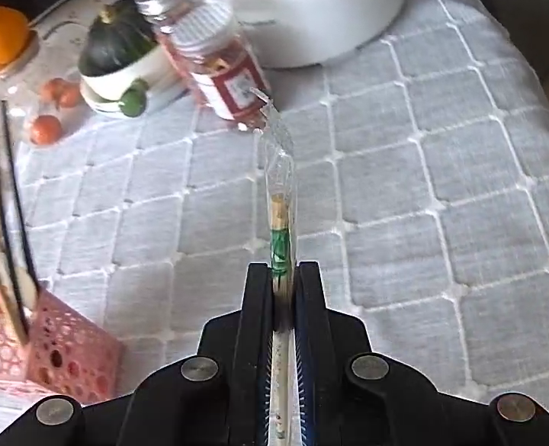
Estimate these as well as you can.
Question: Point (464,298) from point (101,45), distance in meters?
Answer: From point (464,298) to point (101,45) it is 0.450 m.

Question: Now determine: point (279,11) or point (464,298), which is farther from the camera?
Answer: Measured from the camera, the farther of point (279,11) and point (464,298) is point (279,11).

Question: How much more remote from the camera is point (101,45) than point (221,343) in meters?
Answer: Subtracting the depth of point (221,343) from that of point (101,45) gives 0.386 m.

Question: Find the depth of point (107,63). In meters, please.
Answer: Point (107,63) sits 0.484 m from the camera.

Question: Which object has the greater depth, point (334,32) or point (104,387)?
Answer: From the camera's viewpoint, the farther of point (334,32) and point (104,387) is point (334,32).

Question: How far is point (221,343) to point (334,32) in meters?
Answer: Measured in 3D, the distance from point (221,343) to point (334,32) is 0.391 m.

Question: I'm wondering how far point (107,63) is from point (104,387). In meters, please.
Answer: Point (107,63) lies at a distance from point (104,387) of about 0.345 m.

